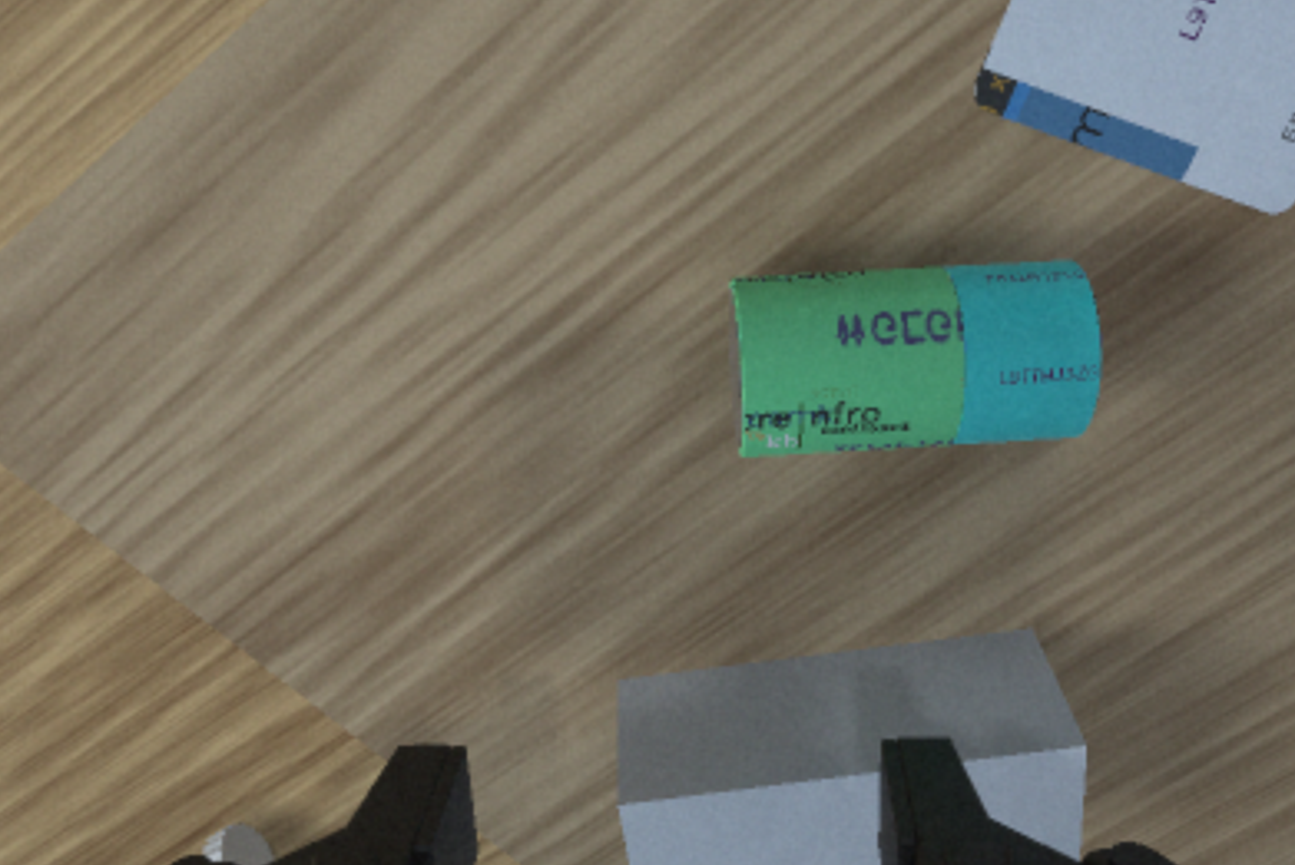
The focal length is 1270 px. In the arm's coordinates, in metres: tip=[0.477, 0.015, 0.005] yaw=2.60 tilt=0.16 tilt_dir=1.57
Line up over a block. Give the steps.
Block: at (799, 777)
Going straight down, the gripper lands at: (659, 502)
Error right in the image ≈ 0.020 m
Error up in the image ≈ -0.035 m
Image right, in the arm's axes = (cos(yaw), sin(yaw)) = (cos(2.60), sin(2.60)) = (-0.857, 0.516)
Image up, in the arm's axes = (-sin(yaw), cos(yaw)) = (-0.516, -0.857)
Move = error right * image right + error up * image up = 0.020 * (-0.857, 0.516) + (-0.035) * (-0.516, -0.857) = (0.001, 0.040) m
Target = tip + move = (0.477, 0.015) + (0.001, 0.040) = (0.478, 0.055) m
Length of the move = sqrt(0.001^2 + 0.040^2) = 0.040 m
Lined up already (within 0.02 m)? 0.040 >= 0.02, so no
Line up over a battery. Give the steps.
Battery: at (912, 356)
Going straight down, the gripper lands at: (659, 502)
Error right in the image ≈ 0.035 m
Error up in the image ≈ 0.036 m
Image right, in the arm's axes = (cos(yaw), sin(yaw)) = (cos(2.60), sin(2.60)) = (-0.857, 0.516)
Image up, in the arm's axes = (-sin(yaw), cos(yaw)) = (-0.516, -0.857)
Move = error right * image right + error up * image up = 0.035 * (-0.857, 0.516) + 0.036 * (-0.516, -0.857) = (-0.049, -0.013) m
Target = tip + move = (0.477, 0.015) + (-0.049, -0.013) = (0.428, 0.002) m
Length of the move = sqrt((-0.049)^2 + (-0.013)^2) = 0.051 m
Lined up already (within 0.02 m)? 0.051 >= 0.02, so no
